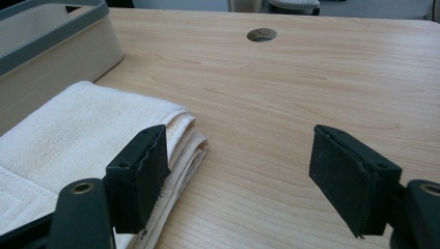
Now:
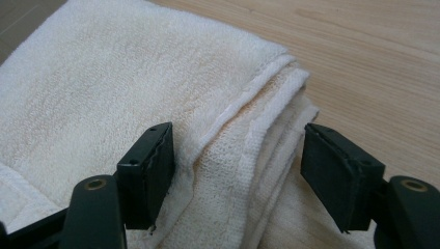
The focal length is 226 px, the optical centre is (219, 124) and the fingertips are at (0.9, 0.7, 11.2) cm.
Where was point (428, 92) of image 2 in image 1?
[266, 127]
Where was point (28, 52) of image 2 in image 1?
[41, 114]
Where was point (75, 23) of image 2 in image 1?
[72, 100]
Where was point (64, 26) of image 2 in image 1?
[65, 101]
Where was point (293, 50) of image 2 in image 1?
[201, 110]
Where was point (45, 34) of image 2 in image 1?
[52, 105]
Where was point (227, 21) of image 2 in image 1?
[163, 95]
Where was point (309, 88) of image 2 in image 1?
[209, 130]
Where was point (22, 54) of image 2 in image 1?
[37, 116]
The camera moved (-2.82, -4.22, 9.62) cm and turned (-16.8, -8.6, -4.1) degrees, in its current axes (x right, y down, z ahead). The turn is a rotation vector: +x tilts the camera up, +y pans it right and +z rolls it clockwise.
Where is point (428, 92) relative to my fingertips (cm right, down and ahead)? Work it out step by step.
Match in image 1: (266, 127)
Lens distortion: small
Without the rotation = (266, 127) rotated by (16.8, 8.6, 4.1) degrees = (308, 63)
Disparity in x = 308 - 428 = -120 px
Pixels from centre = 308 - 219 = 89 px
Depth = (focal length * move right - pixels from centre * move ahead) / disparity = (226 * (-2.82) - 89 * 9.62) / (-120) = (-637.32 - 856.18) / (-120) = -1493.5 / (-120) = 12.4 cm
Right of the camera = (x - centre x) * depth / focal length = (428 - 219) * 12.4 / 226 = 11.5 cm
Down from the camera = (y - centre y) * depth / focal length = (92 - 124) * 12.4 / 226 = -1.8 cm
Offset = (right, down, depth) - fingertips = (11.5, -1.8, 12.4) - (0.9, 0.7, 11.2) = (10.6, -2.5, 1.2) cm
Between the fingers? no
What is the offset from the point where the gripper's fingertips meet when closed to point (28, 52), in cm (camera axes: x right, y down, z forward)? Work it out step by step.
Match in image 1: (41, 114)
Lens distortion: small
Without the rotation = (41, 114) rotated by (16.8, 8.6, 4.1) degrees = (85, 38)
Disparity in x = 85 - 28 = 57 px
Pixels from centre = 85 - 219 = -134 px
Depth = (focal length * move right - pixels from centre * move ahead) / disparity = (226 * (-2.82) - (-134) * 9.62) / 57 = (-637.32 - (-1289.08)) / 57 = 651.76 / 57 = 11.4 cm
Right of the camera = (x - centre x) * depth / focal length = (28 - 219) * 11.4 / 226 = -9.6 cm
Down from the camera = (y - centre y) * depth / focal length = (52 - 124) * 11.4 / 226 = -3.6 cm
Offset = (right, down, depth) - fingertips = (-9.6, -3.6, 11.4) - (0.9, 0.7, 11.2) = (-10.5, -4.3, 0.2) cm
Between the fingers? no
